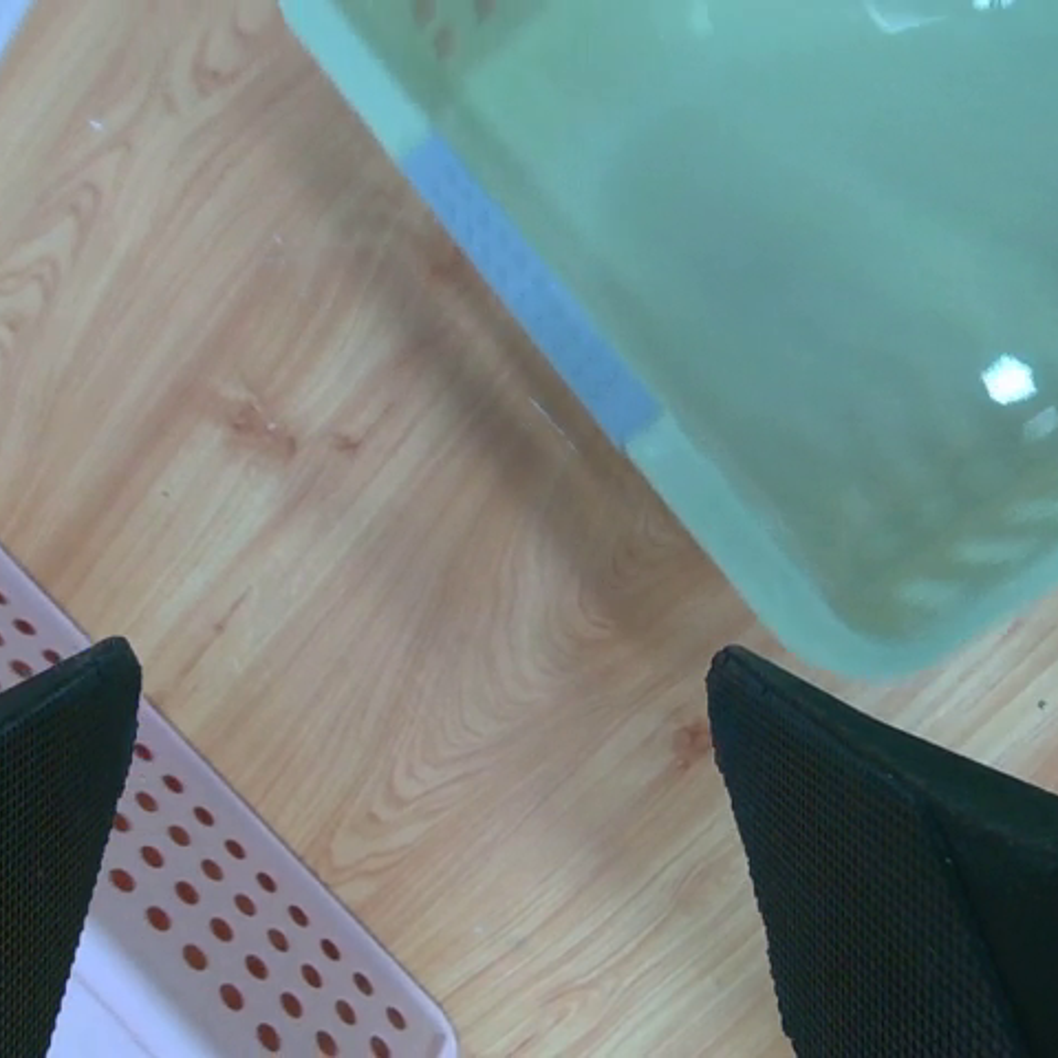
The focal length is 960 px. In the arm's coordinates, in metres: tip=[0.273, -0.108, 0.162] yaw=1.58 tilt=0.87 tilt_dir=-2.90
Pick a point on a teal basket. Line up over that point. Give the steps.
Teal basket: pixel (935, 340)
Spot straight below the gripper: (554, 584)
Offset right in the picture ≈ 0.104 m
Offset up in the picture ≈ 0.071 m
Picture right, in the arm's axes = (cos(yaw), sin(yaw)) = (cos(1.58), sin(1.58)) = (-0.009, 1.000)
Picture up, in the arm's axes = (-sin(yaw), cos(yaw)) = (-1.000, -0.009)
Move = offset right × picture right + offset up × picture up = 0.104 × (-0.009, 1.000) + 0.071 × (-1.000, -0.009) = (-0.072, 0.103) m
Goal = tip + move = (0.273, -0.108) + (-0.072, 0.103) = (0.201, -0.005) m
Distance to move = √((-0.072)² + 0.103²) = 0.126 m
Already lined up (within 0.02 m)? 0.126 ≥ 0.02, so no
